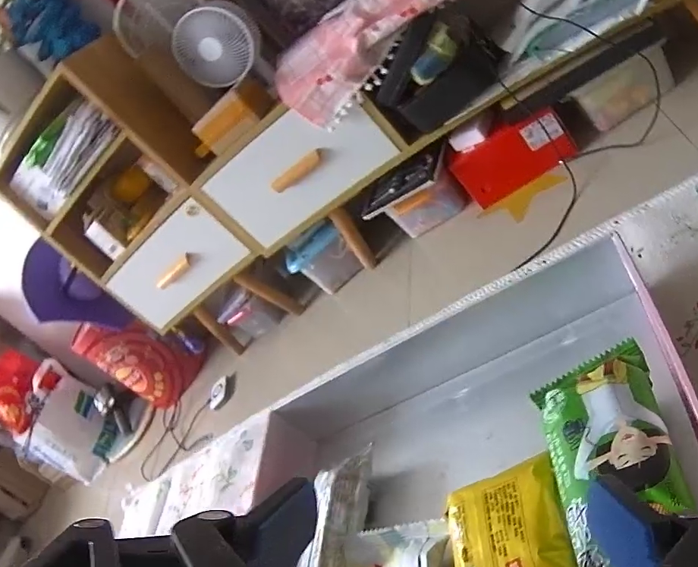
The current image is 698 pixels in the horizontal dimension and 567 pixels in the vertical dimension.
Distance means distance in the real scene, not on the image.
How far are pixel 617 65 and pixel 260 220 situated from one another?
752mm

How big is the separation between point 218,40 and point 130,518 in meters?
0.88

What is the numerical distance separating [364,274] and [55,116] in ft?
2.61

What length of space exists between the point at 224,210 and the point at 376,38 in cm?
46.3

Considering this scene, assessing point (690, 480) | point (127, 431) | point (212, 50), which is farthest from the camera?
point (127, 431)

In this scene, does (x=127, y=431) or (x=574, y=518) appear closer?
(x=574, y=518)

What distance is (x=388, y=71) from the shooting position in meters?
0.94

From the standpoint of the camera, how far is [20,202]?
46.92 inches

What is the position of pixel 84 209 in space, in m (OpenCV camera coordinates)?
(-0.646, -0.191, 1.266)

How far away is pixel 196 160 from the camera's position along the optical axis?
116.7cm

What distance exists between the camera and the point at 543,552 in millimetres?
198

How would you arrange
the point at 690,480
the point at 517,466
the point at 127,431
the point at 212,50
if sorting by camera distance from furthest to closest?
1. the point at 127,431
2. the point at 212,50
3. the point at 517,466
4. the point at 690,480

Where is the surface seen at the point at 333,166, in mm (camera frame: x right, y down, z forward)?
(-34, -222, 1068)

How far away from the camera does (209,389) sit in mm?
1446

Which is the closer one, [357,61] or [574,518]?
[574,518]

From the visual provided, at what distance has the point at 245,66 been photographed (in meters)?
1.07

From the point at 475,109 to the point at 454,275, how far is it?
0.998ft

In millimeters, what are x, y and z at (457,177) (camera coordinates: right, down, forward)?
(211, -215, 1111)

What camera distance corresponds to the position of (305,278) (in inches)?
53.08

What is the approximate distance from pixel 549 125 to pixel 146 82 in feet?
2.77

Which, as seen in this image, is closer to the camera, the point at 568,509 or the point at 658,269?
the point at 568,509

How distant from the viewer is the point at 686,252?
277 millimetres

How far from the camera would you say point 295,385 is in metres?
1.16
